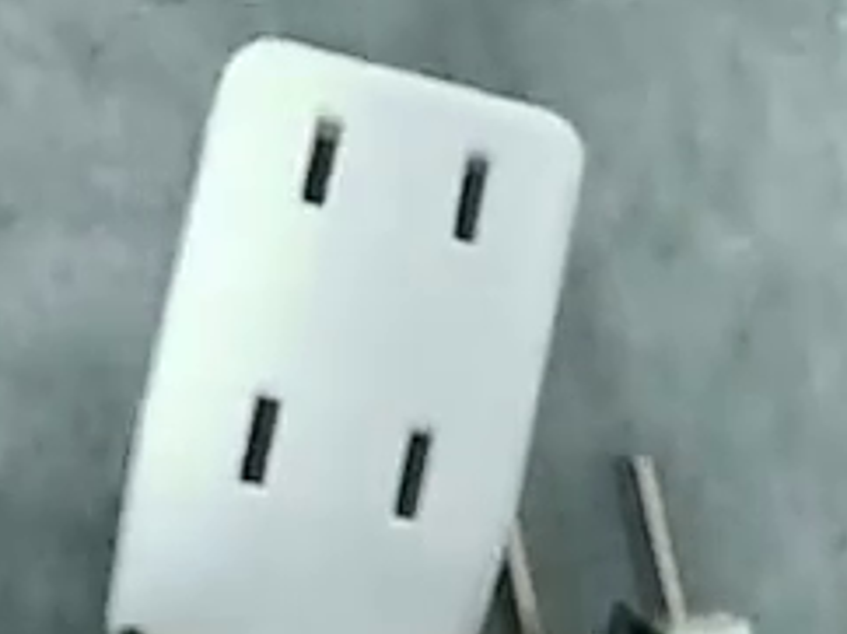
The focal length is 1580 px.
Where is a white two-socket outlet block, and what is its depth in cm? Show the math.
Position in the image: (348, 383)
Endpoints: (148, 385), (523, 473)
Size in pixels = sqrt((523 - 148)**2 + (473 - 385)**2) = 385 px
Physical size ~ 3.0 cm
Depth = focal length * physical size / size in pixels = 1580 * 3.0 / 385 = 12.3 cm
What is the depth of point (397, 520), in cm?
12.3
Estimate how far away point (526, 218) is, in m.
0.125
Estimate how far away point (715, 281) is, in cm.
15.0
